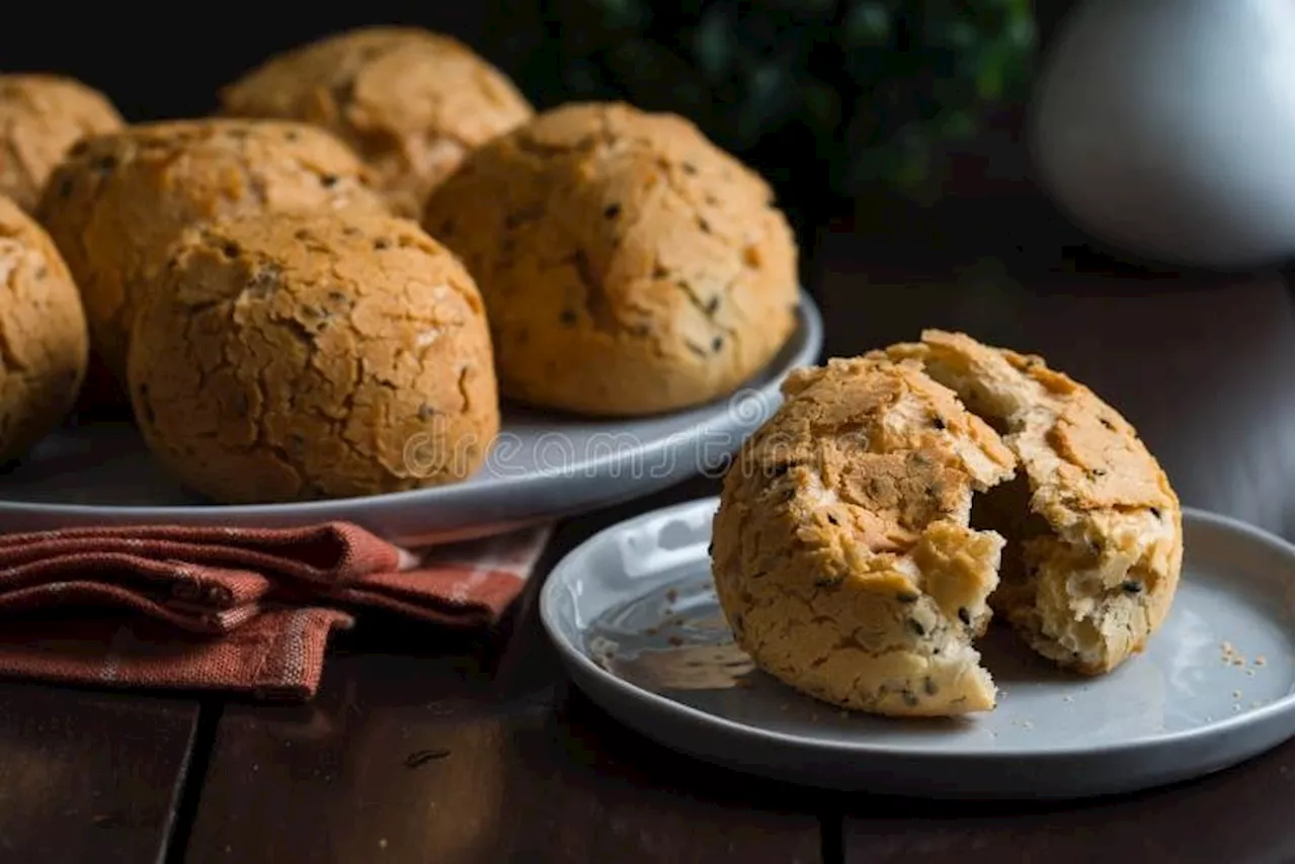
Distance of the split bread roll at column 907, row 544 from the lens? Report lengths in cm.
61 cm

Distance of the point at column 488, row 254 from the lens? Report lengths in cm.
77 cm

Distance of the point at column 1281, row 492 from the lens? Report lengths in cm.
75 cm

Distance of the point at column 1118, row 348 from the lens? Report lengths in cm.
84 cm

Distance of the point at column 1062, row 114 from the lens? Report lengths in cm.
91 cm

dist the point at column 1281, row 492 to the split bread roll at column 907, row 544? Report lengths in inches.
7 in

